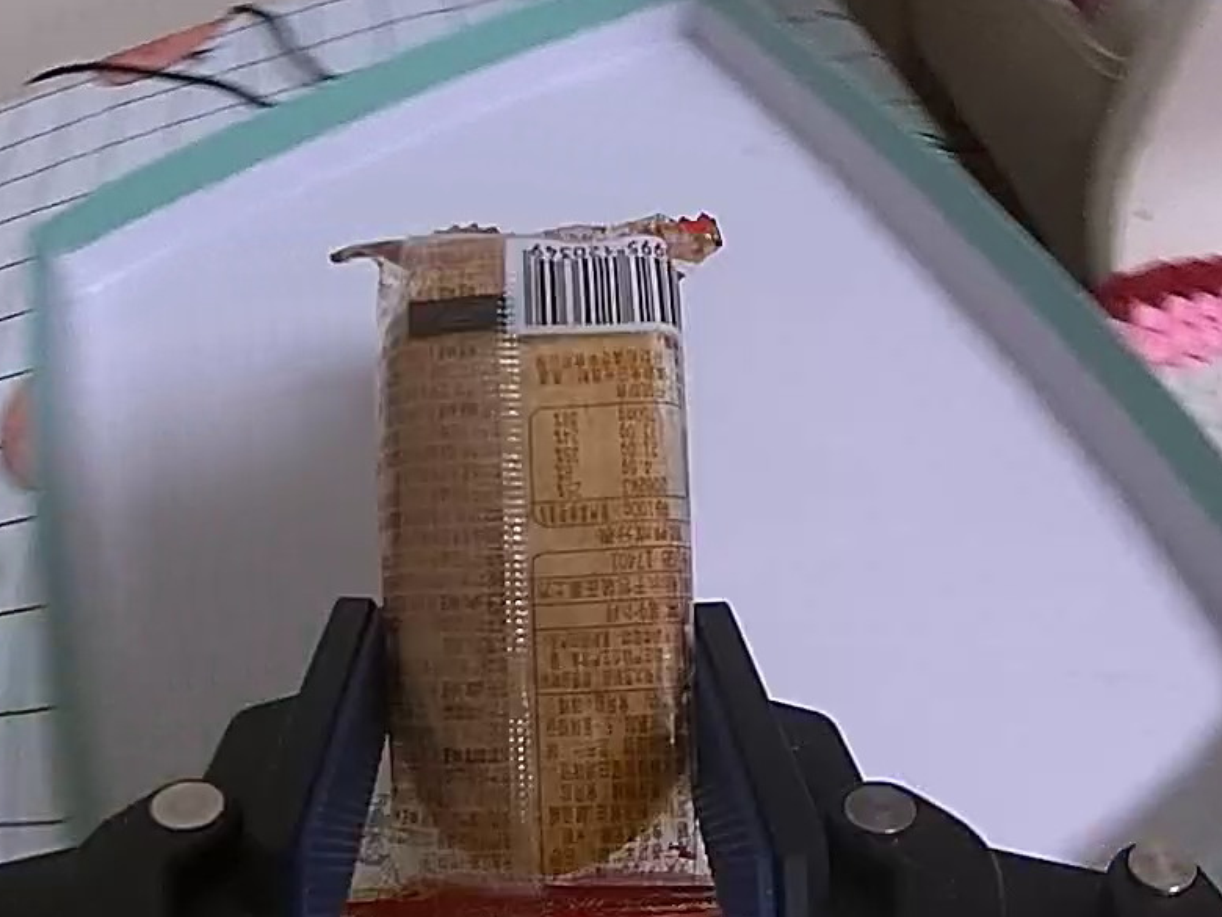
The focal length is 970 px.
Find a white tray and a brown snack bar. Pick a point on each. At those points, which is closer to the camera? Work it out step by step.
White tray: at (968, 538), depth ≈ 18.4 cm
Brown snack bar: at (533, 367), depth ≈ 11.0 cm
Comparison: 11.0 < 18.4
Closer: brown snack bar
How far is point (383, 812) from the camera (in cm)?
9.7
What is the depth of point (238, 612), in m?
0.205
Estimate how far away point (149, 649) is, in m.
0.203
